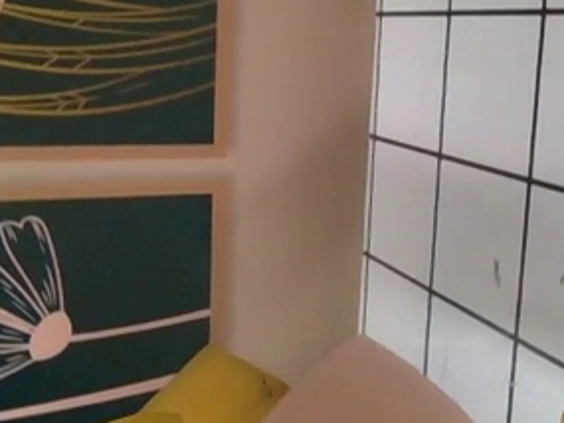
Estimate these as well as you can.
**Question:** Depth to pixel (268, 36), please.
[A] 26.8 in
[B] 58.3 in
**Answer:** [A] 26.8 in

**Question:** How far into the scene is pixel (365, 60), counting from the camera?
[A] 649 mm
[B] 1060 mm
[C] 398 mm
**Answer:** [A] 649 mm

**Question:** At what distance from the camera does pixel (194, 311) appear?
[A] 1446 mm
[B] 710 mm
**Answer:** [B] 710 mm

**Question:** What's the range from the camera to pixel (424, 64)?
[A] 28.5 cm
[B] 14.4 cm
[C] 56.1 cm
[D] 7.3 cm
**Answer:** [C] 56.1 cm

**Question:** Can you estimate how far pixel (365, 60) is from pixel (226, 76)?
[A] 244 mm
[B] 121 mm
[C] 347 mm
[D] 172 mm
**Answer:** [B] 121 mm

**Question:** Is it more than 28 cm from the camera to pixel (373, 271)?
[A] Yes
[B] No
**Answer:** [A] Yes

